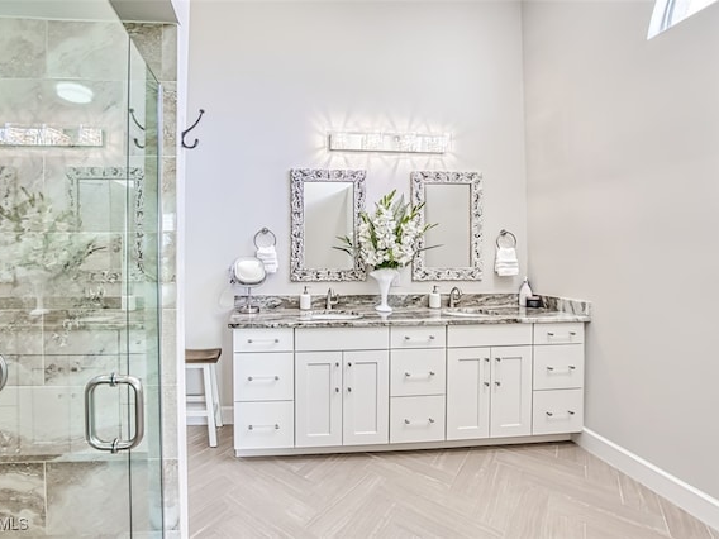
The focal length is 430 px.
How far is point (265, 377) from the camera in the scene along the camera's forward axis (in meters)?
2.68

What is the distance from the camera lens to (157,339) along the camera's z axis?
5.46ft

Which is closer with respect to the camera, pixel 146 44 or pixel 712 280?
pixel 146 44

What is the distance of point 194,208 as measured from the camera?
329 centimetres

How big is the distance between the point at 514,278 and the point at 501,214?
56 cm

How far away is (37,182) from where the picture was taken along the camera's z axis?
5.11 ft

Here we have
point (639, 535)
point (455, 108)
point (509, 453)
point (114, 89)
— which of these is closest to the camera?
point (114, 89)

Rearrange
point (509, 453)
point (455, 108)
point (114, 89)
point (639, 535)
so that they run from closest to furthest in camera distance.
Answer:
point (114, 89) → point (639, 535) → point (509, 453) → point (455, 108)

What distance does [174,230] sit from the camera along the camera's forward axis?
5.48ft

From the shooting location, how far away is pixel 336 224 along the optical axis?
3.41 m

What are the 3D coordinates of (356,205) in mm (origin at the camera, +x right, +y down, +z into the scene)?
(-28, -512, 3419)

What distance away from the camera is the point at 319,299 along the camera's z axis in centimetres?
336

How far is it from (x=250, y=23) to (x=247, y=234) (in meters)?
1.66

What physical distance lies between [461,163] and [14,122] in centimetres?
298

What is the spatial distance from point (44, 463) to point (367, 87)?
316cm

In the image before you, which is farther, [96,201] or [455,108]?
[455,108]

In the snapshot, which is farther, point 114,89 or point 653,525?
point 653,525

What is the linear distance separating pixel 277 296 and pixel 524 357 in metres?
1.84

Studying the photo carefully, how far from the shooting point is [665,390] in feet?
7.65

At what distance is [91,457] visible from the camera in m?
1.56

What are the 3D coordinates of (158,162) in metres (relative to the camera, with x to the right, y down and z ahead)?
(-0.79, -0.42, 1.66)

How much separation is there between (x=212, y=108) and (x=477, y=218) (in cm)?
232

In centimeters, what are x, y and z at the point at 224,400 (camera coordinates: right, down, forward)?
(-107, 104, 334)
